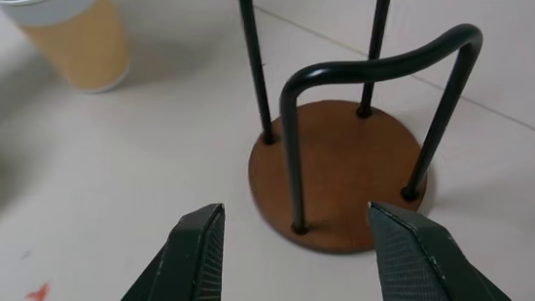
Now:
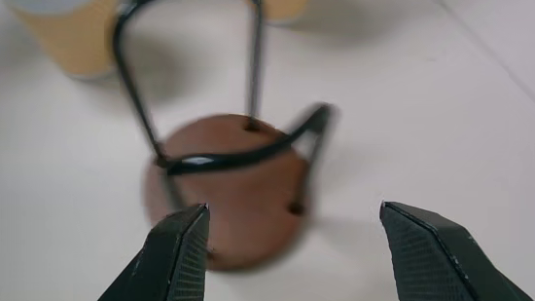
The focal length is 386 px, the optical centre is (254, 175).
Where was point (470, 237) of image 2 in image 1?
on the gripper
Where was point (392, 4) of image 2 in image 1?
[222, 27]
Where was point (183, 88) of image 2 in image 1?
[23, 189]
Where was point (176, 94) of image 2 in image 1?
[17, 198]
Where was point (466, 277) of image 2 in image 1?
on the gripper
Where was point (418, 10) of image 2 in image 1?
hidden
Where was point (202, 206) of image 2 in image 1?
on the gripper
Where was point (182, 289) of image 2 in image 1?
on the gripper
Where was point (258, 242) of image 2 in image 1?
out of view
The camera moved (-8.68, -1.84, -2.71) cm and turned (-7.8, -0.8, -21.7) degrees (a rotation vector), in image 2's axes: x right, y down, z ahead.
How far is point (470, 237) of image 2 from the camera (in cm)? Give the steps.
Same point in image 1: it moves with the camera, so can't triangulate
Depth by eye ≈ 7.6 cm
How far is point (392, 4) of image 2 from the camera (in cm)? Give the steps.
Same point in image 1: (222, 27)
Lens distortion: small
Corrected for the turn = (222, 27) rotated by (7.8, 0.8, 21.7) degrees = (296, -36)
Disparity in x = 296 - 392 = -96 px
Pixels from centre = 296 - 254 = 42 px
Depth = (focal length * move right - pixels from centre * move ahead) / disparity = (386 * (-8.68) - 42 * (-2.71)) / (-96) = (-3350.48 - (-113.82)) / (-96) = -3236.66 / (-96) = 33.7 cm
